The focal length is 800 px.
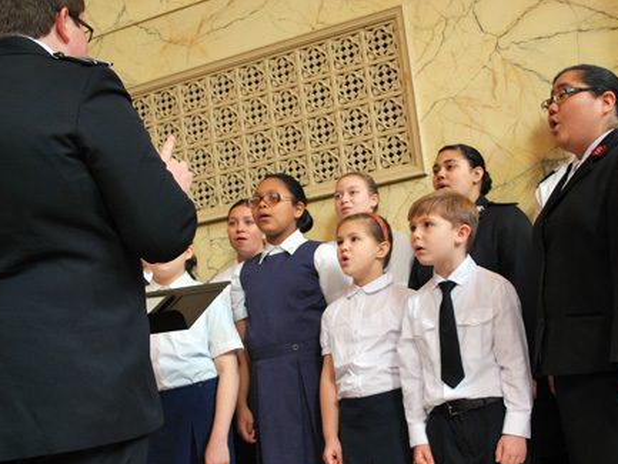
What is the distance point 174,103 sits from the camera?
467 centimetres

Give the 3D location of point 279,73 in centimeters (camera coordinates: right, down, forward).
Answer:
(-16, -85, 437)

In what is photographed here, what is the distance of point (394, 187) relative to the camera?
3936 millimetres

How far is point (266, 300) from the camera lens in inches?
121

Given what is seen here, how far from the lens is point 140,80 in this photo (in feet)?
15.6

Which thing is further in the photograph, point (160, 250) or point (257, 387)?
point (257, 387)

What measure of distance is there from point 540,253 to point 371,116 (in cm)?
202

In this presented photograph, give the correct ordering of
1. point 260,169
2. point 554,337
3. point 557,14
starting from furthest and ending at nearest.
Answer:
1. point 260,169
2. point 557,14
3. point 554,337

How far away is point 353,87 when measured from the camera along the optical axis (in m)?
4.16

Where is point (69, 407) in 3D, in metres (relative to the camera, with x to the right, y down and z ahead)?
(-0.40, 0.29, 1.34)

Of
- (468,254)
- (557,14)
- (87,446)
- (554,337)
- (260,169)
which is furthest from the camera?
(260,169)

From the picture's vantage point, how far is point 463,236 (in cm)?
256

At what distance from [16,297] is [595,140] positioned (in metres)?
1.59

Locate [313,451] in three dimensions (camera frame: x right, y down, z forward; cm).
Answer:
(2, 78, 284)

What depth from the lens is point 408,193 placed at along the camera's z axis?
389 centimetres

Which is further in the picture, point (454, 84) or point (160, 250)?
point (454, 84)

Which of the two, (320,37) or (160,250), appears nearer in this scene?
(160,250)

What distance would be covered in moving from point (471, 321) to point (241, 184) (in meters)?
2.25

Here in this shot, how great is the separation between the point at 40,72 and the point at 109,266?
367 millimetres

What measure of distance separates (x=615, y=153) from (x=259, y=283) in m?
1.52

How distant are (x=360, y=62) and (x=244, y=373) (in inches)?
71.2

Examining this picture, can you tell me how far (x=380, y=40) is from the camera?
4077 millimetres

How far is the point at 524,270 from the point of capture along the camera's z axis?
2831mm
